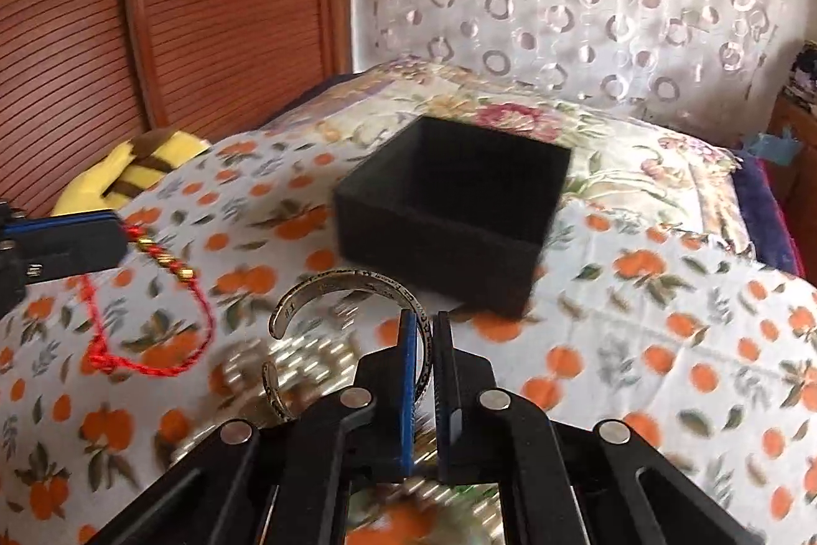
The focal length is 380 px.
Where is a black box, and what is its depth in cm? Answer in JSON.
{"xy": [438, 183], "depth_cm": 31.7}
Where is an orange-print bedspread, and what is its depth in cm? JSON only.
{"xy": [718, 354], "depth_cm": 18.3}
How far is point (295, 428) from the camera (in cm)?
6.6
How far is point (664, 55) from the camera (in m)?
1.514
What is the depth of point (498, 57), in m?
1.922
